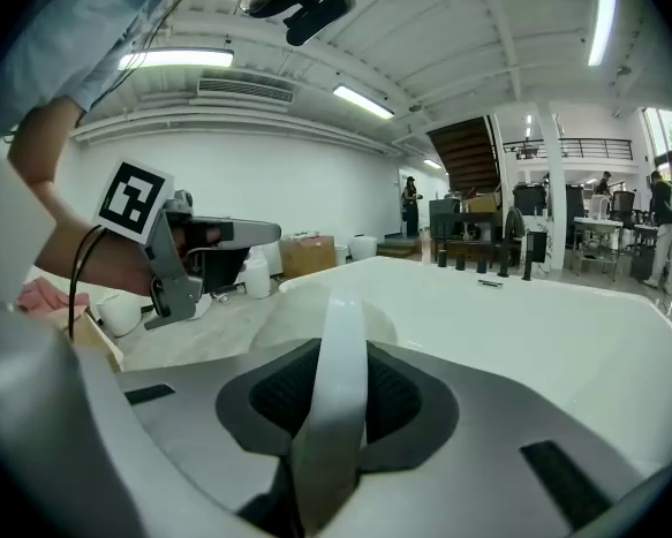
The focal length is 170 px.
point x=393, y=98 depth estimate = 1.97 metres
deeper object, point x=208, y=196 vs point x=458, y=210 = point x=458, y=210
sensor-to-point x=261, y=321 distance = 1.58 metres
